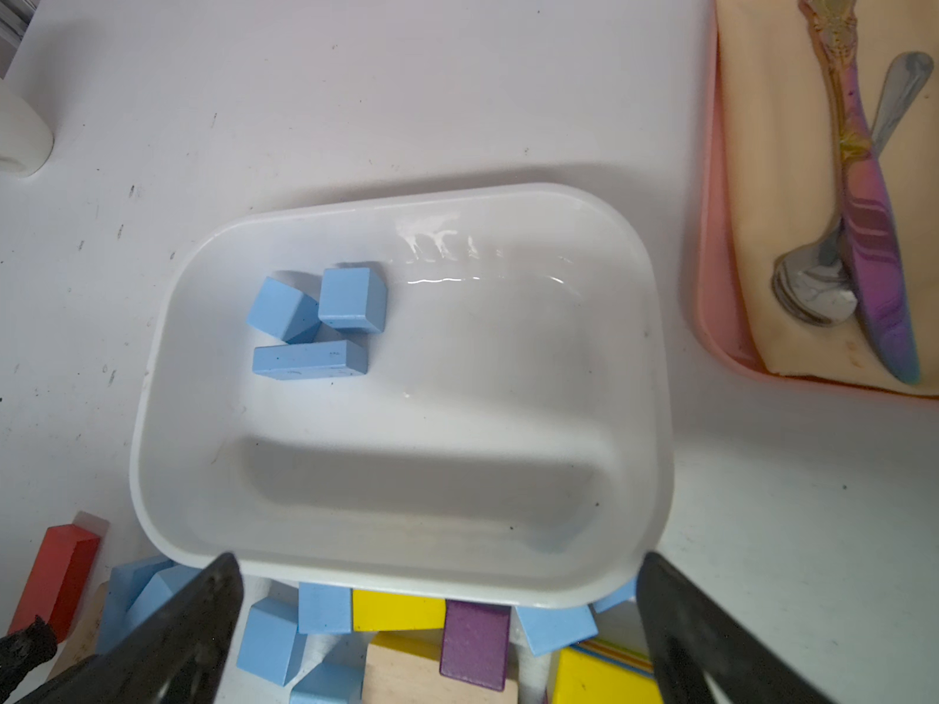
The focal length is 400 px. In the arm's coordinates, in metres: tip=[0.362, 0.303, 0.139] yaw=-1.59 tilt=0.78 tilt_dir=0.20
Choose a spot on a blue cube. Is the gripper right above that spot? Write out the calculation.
Blue cube: at (272, 646)
Where the gripper would land: (490, 521)
Error right in the picture ≈ -0.117 m
Error up in the picture ≈ -0.060 m
Picture right, in the arm's axes = (cos(yaw), sin(yaw)) = (cos(-1.59), sin(-1.59)) = (-0.019, -1.000)
Picture up, in the arm's axes = (-sin(yaw), cos(yaw)) = (1.000, -0.019)
Move = error right * picture right + error up * picture up = -0.117 * (-0.019, -1.000) + (-0.060) * (1.000, -0.019) = (-0.058, 0.118) m
New position = tip + move = (0.362, 0.303) + (-0.058, 0.118) = (0.304, 0.421) m
Length of the move = sqrt((-0.058)^2 + 0.118^2) = 0.131 m
Lined up (within 0.02 m)? 0.131 >= 0.02, so no
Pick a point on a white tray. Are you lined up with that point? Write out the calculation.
White tray: at (471, 475)
Where the gripper would land: (490, 521)
Error right in the picture ≈ -0.010 m
Error up in the picture ≈ 0.022 m
Picture right, in the arm's axes = (cos(yaw), sin(yaw)) = (cos(-1.59), sin(-1.59)) = (-0.019, -1.000)
Picture up, in the arm's axes = (-sin(yaw), cos(yaw)) = (1.000, -0.019)
Move = error right * picture right + error up * picture up = -0.010 * (-0.019, -1.000) + 0.022 * (1.000, -0.019) = (0.022, 0.010) m
New position = tip + move = (0.362, 0.303) + (0.022, 0.010) = (0.384, 0.313) m
Length of the move = sqrt(0.022^2 + 0.010^2) = 0.024 m
Lined up (within 0.02 m)? 0.024 >= 0.02, so no
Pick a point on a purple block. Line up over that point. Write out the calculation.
Purple block: at (475, 632)
Where the gripper would land: (490, 521)
Error right in the picture ≈ -0.006 m
Error up in the picture ≈ -0.041 m
Picture right, in the arm's axes = (cos(yaw), sin(yaw)) = (cos(-1.59), sin(-1.59)) = (-0.019, -1.000)
Picture up, in the arm's axes = (-sin(yaw), cos(yaw)) = (1.000, -0.019)
Move = error right * picture right + error up * picture up = -0.006 * (-0.019, -1.000) + (-0.041) * (1.000, -0.019) = (-0.041, 0.007) m
New position = tip + move = (0.362, 0.303) + (-0.041, 0.007) = (0.321, 0.310) m
Length of the move = sqrt((-0.041)^2 + 0.007^2) = 0.042 m
Lined up already (within 0.02 m)? 0.042 >= 0.02, so no
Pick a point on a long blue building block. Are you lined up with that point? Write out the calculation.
Long blue building block: at (319, 360)
Where the gripper would land: (490, 521)
Error right in the picture ≈ -0.092 m
Error up in the picture ≈ 0.079 m
Picture right, in the arm's axes = (cos(yaw), sin(yaw)) = (cos(-1.59), sin(-1.59)) = (-0.019, -1.000)
Picture up, in the arm's axes = (-sin(yaw), cos(yaw)) = (1.000, -0.019)
Move = error right * picture right + error up * picture up = -0.092 * (-0.019, -1.000) + 0.079 * (1.000, -0.019) = (0.081, 0.090) m
New position = tip + move = (0.362, 0.303) + (0.081, 0.090) = (0.443, 0.393) m
Length of the move = sqrt(0.081^2 + 0.090^2) = 0.121 m
Lined up (within 0.02 m)? 0.121 >= 0.02, so no
